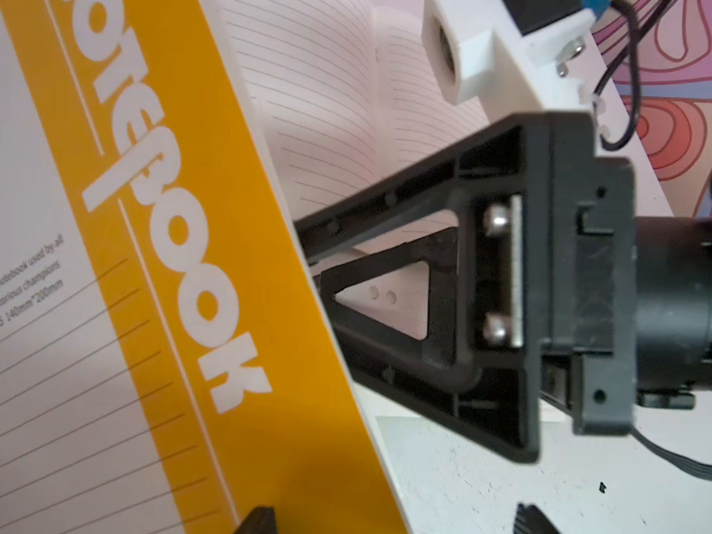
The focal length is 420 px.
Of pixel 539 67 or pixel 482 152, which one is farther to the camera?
pixel 539 67

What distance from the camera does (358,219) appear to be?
4.05 inches

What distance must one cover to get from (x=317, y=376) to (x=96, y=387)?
69 mm

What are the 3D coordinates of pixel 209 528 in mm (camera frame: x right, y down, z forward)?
(-35, 59, 101)

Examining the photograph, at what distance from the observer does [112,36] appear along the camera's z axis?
11.5 cm

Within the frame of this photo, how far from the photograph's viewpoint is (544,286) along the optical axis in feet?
0.27

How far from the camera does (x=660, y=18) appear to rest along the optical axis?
573 mm

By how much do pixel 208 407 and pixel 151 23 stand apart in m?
0.09

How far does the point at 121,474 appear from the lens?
0.11 meters

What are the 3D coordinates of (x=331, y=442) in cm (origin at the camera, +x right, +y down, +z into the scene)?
(-0.5, 3.5, 8.7)

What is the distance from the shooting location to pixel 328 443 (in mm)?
88

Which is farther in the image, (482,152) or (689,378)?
(689,378)

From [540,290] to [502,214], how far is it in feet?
0.05

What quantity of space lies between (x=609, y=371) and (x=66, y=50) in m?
0.16

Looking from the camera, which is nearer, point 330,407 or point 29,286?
point 330,407

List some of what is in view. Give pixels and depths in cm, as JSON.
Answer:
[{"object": "orange cover", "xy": [180, 251], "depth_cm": 10.5}]

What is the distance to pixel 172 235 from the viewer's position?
10.6cm

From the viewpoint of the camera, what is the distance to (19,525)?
131 millimetres
